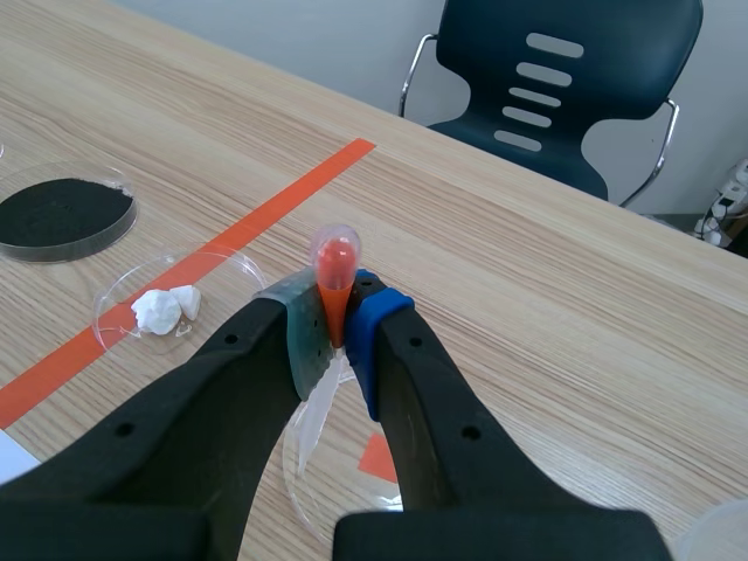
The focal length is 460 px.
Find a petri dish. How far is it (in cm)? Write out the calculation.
Position in the image: (229, 281)
Opposite edges: (107, 354), (236, 252)
Size in pixels = √((236 − 107)² + (354 − 252)²) = 164 px
Actual size ≈ 9.3 cm
Depth = focal length × actual size ÷ size in pixels = 460 × 9.3 ÷ 164 = 26.1 cm
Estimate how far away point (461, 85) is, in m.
1.004
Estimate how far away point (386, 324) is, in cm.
9.3
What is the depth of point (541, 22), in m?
0.823
